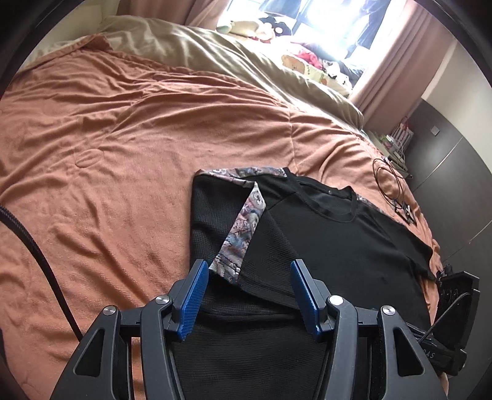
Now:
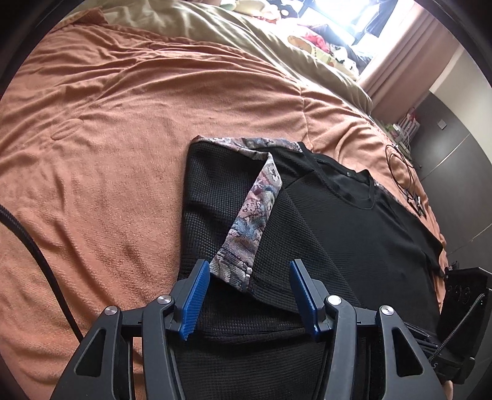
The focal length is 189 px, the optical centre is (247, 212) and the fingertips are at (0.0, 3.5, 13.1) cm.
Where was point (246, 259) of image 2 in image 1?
[235, 262]
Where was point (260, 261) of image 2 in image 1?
[246, 263]
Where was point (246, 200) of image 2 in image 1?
[236, 220]
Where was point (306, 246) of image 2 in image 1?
[285, 254]
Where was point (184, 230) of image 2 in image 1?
[192, 242]
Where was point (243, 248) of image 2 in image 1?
[233, 254]
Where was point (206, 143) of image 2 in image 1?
[206, 176]
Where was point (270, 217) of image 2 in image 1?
[255, 232]
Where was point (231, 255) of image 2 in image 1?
[225, 258]
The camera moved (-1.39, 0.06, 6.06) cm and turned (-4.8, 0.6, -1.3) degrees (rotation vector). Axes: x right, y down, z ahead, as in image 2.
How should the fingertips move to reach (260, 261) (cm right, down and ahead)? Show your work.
Match in image 1: (246, 263)
Lens distortion: small
With the camera's turn undone = (246, 263) rotated by (4.8, -0.6, 1.3) degrees = (243, 246)
Disparity in x = 243 − 260 = -17 px
Pixels from centre = 243 − 247 = -4 px
Depth = (focal length × move right − pixels from centre × move ahead) / disparity = (189 × (-1.39) − (-4) × 6.06) / (-17) = (-262.71 − (-24.24)) / (-17) = -238.47 / (-17) = 14.0 cm
Right of the camera = (x − centre x) × depth / focal length = (260 − 247) × 14.0 / 189 = 1.0 cm
Down from the camera = (y − centre y) × depth / focal length = (261 − 212) × 14.0 / 189 = 3.6 cm
Offset = (right, down, depth) − fingertips = (1.0, 3.6, 14.0) − (0.0, 3.5, 13.1) = (1.0, 0.1, 0.9) cm
Would the fingertips close on that exact spot? maybe
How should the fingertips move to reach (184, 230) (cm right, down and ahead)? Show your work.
Match in image 1: (192, 242)
Lens distortion: small
With the camera's turn undone = (192, 242) rotated by (4.8, -0.6, 1.3) degrees = (190, 225)
Disparity in x = 190 − 184 = 6 px, too small to triangulate
Depth by eye ≈ 14.5 cm
Right of the camera ≈ -5.0 cm
Down from the camera ≈ 1.4 cm
Offset = (right, down, depth) − fingertips = (-5.0, 1.4, 14.5) − (0.0, 3.5, 13.1) = (-5.0, -2.1, 1.4) cm
Would the fingertips close on that exact spot? no
